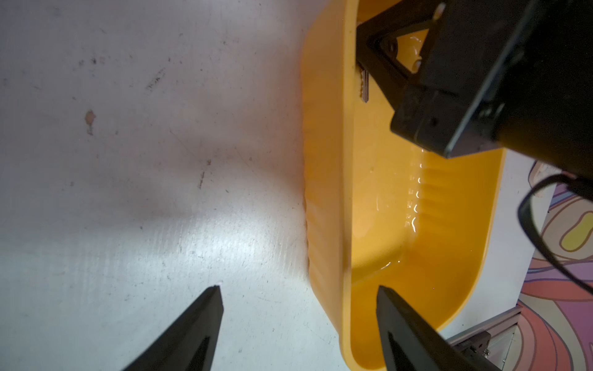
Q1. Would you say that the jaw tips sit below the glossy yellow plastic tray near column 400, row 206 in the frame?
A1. Yes.

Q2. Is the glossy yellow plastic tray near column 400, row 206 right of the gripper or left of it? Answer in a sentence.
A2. The side of the gripper that the glossy yellow plastic tray near column 400, row 206 is on is the right.

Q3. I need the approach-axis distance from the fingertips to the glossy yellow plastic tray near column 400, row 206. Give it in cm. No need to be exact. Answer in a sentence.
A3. Looking down the gripper's axis, the fingertips are behind the glossy yellow plastic tray near column 400, row 206 by 12 cm.

